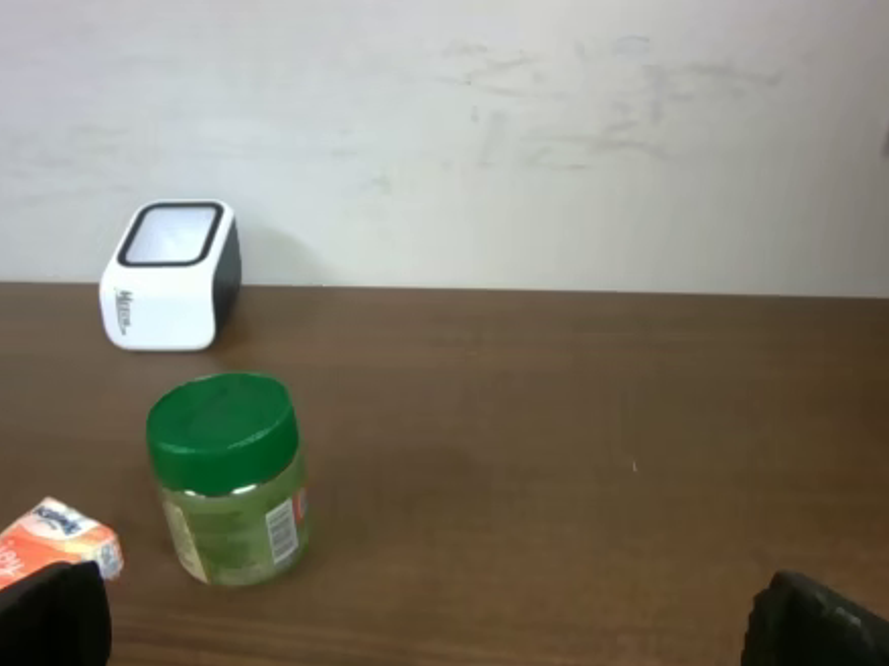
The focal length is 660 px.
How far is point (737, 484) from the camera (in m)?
0.377
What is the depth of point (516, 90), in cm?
53.9
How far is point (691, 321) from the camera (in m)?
0.560
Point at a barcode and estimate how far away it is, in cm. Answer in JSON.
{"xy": [281, 518], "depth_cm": 30.4}
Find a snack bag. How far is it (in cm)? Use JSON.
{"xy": [49, 537], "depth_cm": 30.4}
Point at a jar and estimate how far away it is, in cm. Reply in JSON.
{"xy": [222, 423], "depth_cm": 28.9}
